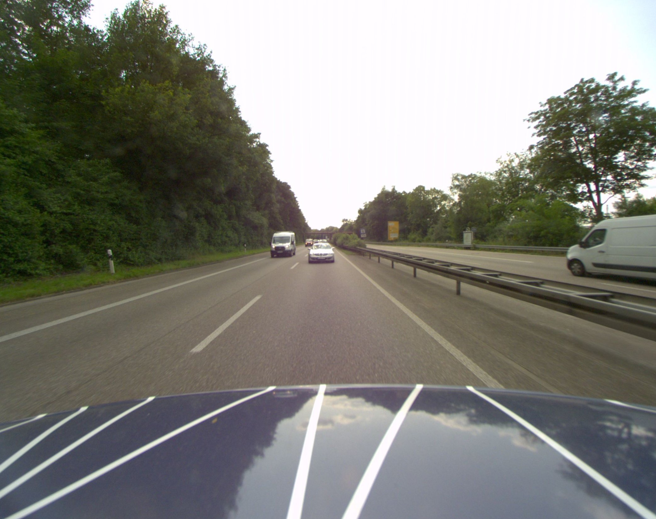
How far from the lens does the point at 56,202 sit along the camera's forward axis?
40.8 feet

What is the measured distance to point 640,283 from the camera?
1004cm

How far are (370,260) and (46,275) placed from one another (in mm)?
19369

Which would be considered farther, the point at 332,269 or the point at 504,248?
the point at 504,248

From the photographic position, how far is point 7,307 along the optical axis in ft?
25.2

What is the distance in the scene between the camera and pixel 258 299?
8274 mm

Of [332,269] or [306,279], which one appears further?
[332,269]

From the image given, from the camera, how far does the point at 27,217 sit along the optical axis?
35.5ft

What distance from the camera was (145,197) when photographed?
63.7 feet

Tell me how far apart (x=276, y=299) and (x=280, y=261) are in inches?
588

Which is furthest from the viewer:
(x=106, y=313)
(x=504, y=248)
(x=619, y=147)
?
(x=504, y=248)

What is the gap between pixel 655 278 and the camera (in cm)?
949

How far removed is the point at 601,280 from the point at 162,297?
17.0 metres

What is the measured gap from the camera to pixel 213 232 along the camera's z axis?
30734mm

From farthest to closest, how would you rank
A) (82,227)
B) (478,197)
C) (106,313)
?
1. (478,197)
2. (82,227)
3. (106,313)

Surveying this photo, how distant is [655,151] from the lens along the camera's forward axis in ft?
68.0

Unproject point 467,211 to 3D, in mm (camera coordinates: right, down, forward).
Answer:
(21430, -7445, 43887)

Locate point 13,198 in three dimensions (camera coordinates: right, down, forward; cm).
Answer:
(-1120, -217, 982)

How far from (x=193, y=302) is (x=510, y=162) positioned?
65647 millimetres

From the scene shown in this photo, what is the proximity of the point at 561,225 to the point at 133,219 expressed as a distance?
35554 millimetres

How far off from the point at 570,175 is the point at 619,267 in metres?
13.0

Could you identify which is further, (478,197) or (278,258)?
(478,197)

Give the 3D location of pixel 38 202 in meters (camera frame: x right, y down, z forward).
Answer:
(-12.16, -2.39, 11.64)
